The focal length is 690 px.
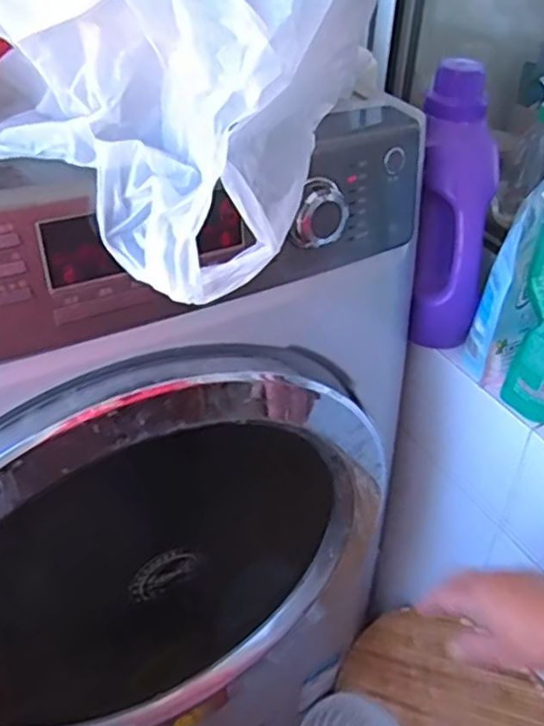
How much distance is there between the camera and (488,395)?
65.8 cm

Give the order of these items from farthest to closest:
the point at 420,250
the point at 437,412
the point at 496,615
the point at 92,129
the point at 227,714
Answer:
the point at 227,714 → the point at 437,412 → the point at 420,250 → the point at 496,615 → the point at 92,129

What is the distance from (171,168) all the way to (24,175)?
93 mm

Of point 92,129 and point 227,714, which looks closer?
point 92,129

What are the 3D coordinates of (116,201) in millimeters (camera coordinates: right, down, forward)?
(-96, -101, 432)

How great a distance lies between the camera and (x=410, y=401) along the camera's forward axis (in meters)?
0.775

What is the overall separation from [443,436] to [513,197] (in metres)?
0.293

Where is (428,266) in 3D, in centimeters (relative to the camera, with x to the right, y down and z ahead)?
(15.8, -9.8, 67.5)

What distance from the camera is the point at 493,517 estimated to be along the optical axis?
71.6 cm

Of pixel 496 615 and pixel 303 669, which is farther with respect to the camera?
pixel 303 669

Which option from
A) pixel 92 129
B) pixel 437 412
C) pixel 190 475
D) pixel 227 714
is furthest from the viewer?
pixel 190 475

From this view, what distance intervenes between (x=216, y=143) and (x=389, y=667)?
0.744 meters

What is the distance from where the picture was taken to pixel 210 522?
49.03 inches

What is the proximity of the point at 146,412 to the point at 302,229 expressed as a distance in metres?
0.174

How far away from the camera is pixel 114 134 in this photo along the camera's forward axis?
435 millimetres

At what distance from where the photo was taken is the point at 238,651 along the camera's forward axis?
2.263 feet

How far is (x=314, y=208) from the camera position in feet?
1.623

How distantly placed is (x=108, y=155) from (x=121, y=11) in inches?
3.33

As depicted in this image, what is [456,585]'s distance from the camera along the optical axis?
553mm

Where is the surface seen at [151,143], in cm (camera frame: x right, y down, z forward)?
(-7.7, -14.2, 44.2)

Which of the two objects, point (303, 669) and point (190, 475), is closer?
point (303, 669)

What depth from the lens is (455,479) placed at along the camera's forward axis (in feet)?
2.491

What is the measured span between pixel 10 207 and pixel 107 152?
0.065 metres
